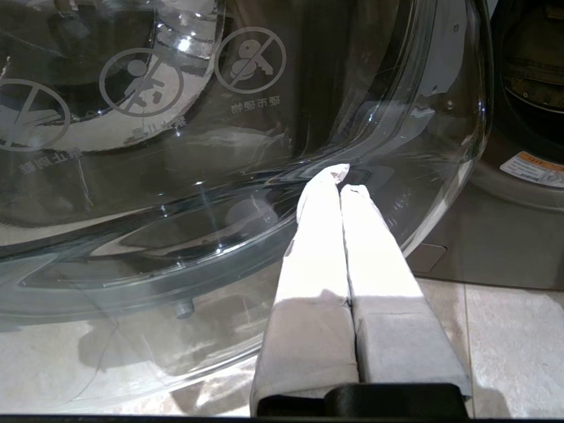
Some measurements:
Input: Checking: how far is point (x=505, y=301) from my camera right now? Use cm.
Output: 75.6 centimeters
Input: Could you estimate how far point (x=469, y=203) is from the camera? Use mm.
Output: 554 millimeters
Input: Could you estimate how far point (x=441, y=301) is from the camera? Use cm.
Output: 75.9 centimeters
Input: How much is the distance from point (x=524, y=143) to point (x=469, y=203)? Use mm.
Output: 109 millimeters
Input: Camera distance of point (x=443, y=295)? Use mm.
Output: 767 millimeters
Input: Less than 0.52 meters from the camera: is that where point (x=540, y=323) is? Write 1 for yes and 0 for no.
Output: 0
